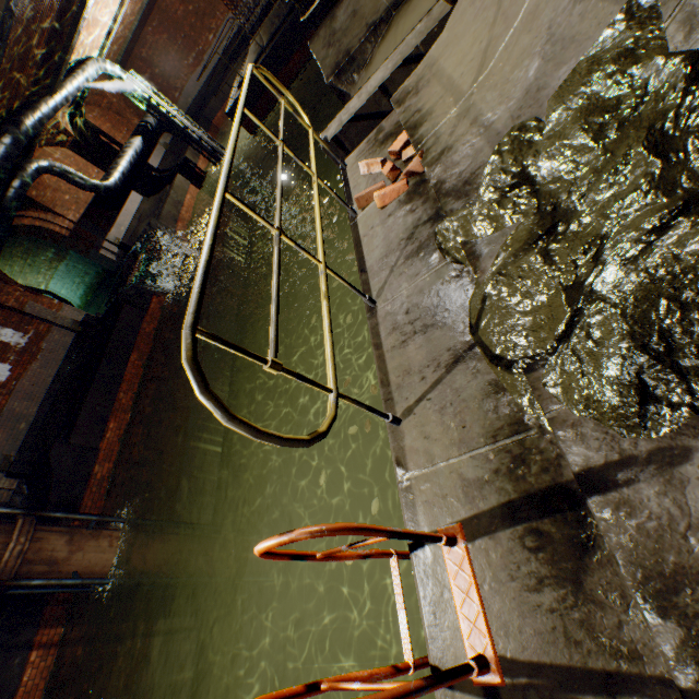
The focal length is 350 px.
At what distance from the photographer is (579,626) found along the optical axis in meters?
1.21

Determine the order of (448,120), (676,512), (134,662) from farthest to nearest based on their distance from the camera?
(134,662) > (448,120) > (676,512)

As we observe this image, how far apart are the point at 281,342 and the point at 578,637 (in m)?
13.3

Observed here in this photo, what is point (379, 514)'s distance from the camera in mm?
8109

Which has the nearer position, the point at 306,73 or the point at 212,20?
the point at 306,73

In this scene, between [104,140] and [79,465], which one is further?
[104,140]

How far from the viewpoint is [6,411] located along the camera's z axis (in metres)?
10.1

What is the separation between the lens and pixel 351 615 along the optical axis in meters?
7.51

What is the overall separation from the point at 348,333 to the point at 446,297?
9443 mm

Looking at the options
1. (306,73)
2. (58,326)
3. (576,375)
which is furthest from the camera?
(306,73)

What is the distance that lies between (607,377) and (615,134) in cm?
113

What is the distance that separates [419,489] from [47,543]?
26.1ft

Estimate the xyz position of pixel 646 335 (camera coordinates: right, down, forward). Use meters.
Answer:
(0.96, -0.04, 1.13)

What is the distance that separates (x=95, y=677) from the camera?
7.37 m

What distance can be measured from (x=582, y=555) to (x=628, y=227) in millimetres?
1243

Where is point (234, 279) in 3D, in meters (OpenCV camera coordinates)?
(-5.61, -3.43, 17.02)

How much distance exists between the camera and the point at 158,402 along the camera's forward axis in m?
11.2

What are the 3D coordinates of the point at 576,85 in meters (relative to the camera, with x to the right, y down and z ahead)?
(1.10, -1.28, 1.69)

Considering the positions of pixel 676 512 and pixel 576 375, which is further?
pixel 576 375

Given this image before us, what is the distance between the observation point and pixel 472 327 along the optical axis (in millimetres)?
1926

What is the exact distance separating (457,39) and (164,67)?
27700mm

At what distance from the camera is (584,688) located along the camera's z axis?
115cm

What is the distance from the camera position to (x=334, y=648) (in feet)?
24.1
